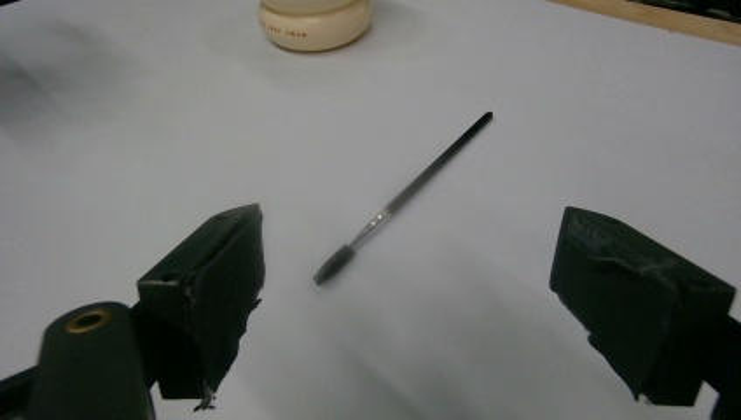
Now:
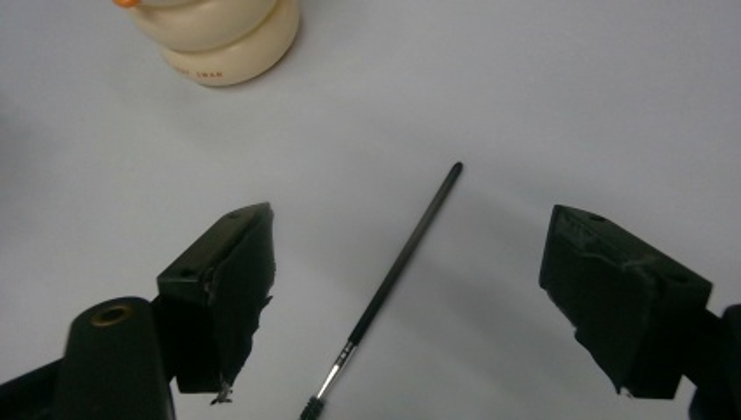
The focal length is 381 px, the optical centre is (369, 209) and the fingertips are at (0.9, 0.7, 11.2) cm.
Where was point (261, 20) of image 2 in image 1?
[347, 1]
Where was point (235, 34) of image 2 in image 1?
[322, 5]
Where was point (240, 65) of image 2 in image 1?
[320, 34]
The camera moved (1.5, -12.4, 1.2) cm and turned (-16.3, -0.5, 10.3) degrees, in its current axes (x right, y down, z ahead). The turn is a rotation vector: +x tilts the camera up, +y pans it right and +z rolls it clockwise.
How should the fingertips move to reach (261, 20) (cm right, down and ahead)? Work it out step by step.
Same point in image 1: (347, 1)
Lens distortion: small
Without the rotation = (347, 1) rotated by (16.3, 0.5, -10.3) degrees = (289, -160)
Parallax in y = -160 - 20 = -180 px
Pixels from centre = -160 - 209 = -369 px
Depth = (focal length · move down - pixels from centre · move ahead) / parallax = (381 · (-12.4) - (-369) · 1.2) / (-180) = (-4724.4 - (-442.8)) / (-180) = -4281.6 / (-180) = 23.8 cm
Right of the camera = (x - centre x) · depth / focal length = (261 - 369) · 23.8 / 381 = -6.7 cm
Down from the camera = (y - centre y) · depth / focal length = (20 - 209) · 23.8 / 381 = -11.8 cm
Offset = (right, down, depth) - fingertips = (-6.7, -11.8, 23.8) - (0.9, 0.7, 11.2) = (-7.6, -12.5, 12.6) cm
If I closed now, would that point be between the fingertips? no
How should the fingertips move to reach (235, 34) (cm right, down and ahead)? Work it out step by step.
Same point in image 1: (322, 5)
Lens distortion: small
Without the rotation = (322, 5) rotated by (16.3, 0.5, -10.3) degrees = (260, -148)
Parallax in y = -148 - 34 = -182 px
Pixels from centre = -148 - 209 = -357 px
Depth = (focal length · move down - pixels from centre · move ahead) / parallax = (381 · (-12.4) - (-357) · 1.2) / (-182) = (-4724.4 - (-428.4)) / (-182) = -4296 / (-182) = 23.6 cm
Right of the camera = (x - centre x) · depth / focal length = (235 - 369) · 23.6 / 381 = -8.3 cm
Down from the camera = (y - centre y) · depth / focal length = (34 - 209) · 23.6 / 381 = -10.8 cm
Offset = (right, down, depth) - fingertips = (-8.3, -10.8, 23.6) - (0.9, 0.7, 11.2) = (-9.2, -11.5, 12.4) cm
If I closed now, would that point be between the fingertips? no
